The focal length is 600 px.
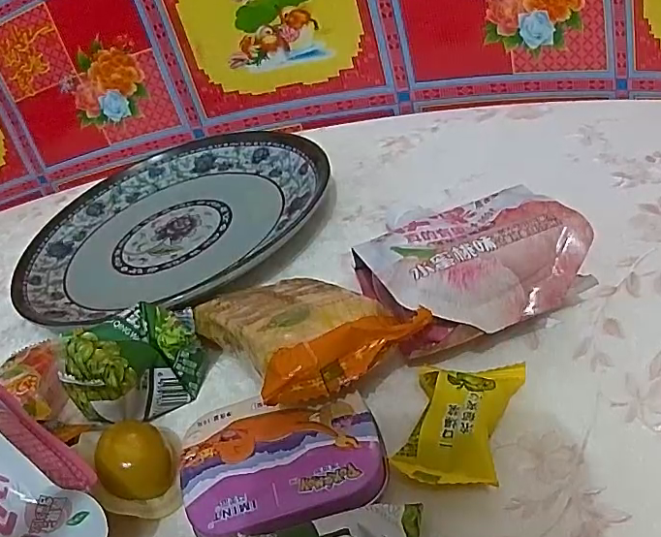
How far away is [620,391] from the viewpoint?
0.543ft

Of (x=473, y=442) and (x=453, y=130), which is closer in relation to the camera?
(x=473, y=442)

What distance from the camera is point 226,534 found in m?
0.142

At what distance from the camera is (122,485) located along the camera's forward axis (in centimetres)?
16.6

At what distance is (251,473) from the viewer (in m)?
0.154

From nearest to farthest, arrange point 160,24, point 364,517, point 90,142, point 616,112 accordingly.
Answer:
point 364,517 < point 616,112 < point 160,24 < point 90,142

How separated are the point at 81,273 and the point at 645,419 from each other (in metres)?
0.267

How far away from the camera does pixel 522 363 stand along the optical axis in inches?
6.79

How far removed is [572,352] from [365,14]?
0.865 ft

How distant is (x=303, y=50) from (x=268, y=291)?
23.1 cm

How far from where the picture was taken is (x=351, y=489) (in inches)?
5.67

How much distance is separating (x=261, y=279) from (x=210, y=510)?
123 mm

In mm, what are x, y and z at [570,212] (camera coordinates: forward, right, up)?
(184, 77, 21)

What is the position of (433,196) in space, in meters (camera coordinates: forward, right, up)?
(0.280, 0.048, 0.035)

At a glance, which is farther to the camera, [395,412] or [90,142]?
[90,142]

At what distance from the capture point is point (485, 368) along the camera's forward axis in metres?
0.187

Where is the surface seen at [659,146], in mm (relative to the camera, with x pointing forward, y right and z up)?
(277, 170, 73)

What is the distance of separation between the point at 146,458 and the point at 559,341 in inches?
5.46

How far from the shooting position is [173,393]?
20.1cm

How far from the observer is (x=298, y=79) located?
39.0cm

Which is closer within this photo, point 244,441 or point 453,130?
point 244,441

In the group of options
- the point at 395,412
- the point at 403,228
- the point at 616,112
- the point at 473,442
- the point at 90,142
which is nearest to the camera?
the point at 473,442

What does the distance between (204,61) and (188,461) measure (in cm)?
30.3
